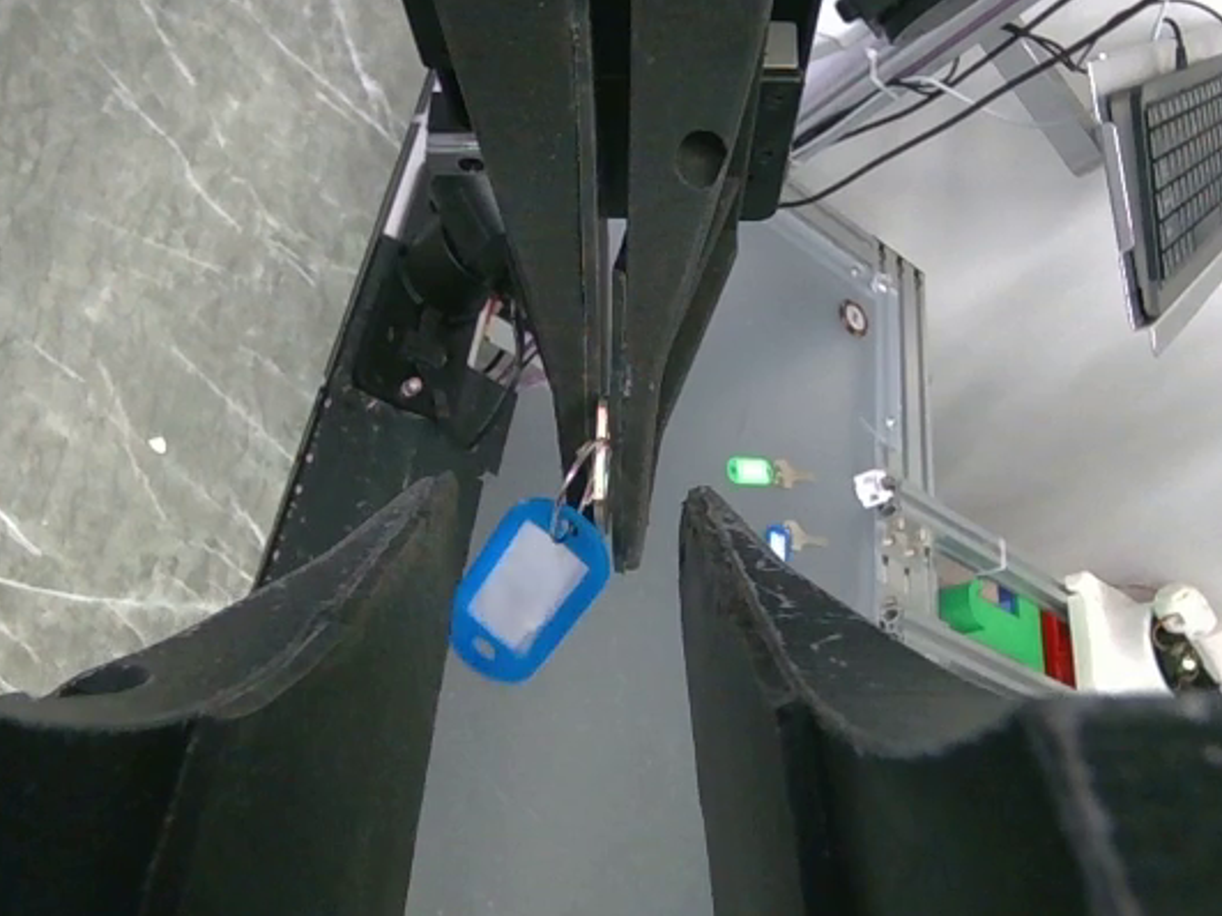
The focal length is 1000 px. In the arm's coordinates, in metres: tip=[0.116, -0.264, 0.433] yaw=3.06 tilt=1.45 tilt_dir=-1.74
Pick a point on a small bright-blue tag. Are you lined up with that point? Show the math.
Small bright-blue tag: pixel (539, 574)
Going straight down, the gripper lands at: (52, 800)
Offset right in the picture ≈ 0.014 m
Offset up in the picture ≈ -0.001 m
Picture right, in the arm's axes = (cos(yaw), sin(yaw)) = (cos(3.06), sin(3.06)) = (-0.997, 0.082)
Picture up, in the arm's axes = (-sin(yaw), cos(yaw)) = (-0.082, -0.997)
Move = offset right * picture right + offset up * picture up = 0.014 * (-0.997, 0.082) + (-0.001) * (-0.082, -0.997) = (-0.014, 0.002) m
Goal = tip + move = (0.116, -0.264) + (-0.014, 0.002) = (0.102, -0.262) m
Length of the move = sqrt((-0.014)^2 + 0.002^2) = 0.014 m
Lined up (within 0.02 m)? 0.014 < 0.02, so yes
